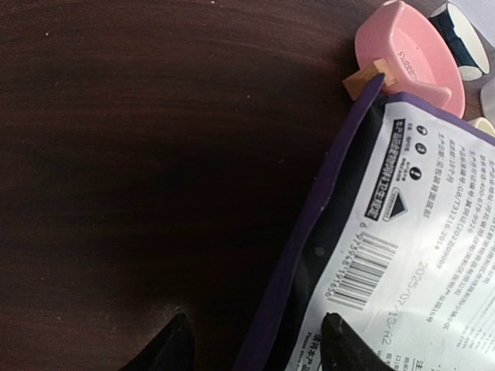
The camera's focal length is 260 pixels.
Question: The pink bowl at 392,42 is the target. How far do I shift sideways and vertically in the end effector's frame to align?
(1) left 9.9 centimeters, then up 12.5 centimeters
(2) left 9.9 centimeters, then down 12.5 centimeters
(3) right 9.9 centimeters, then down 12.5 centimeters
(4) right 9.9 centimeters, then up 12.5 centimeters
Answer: 4

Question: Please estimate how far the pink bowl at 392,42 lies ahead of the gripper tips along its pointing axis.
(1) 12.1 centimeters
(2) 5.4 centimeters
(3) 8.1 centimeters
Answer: 1

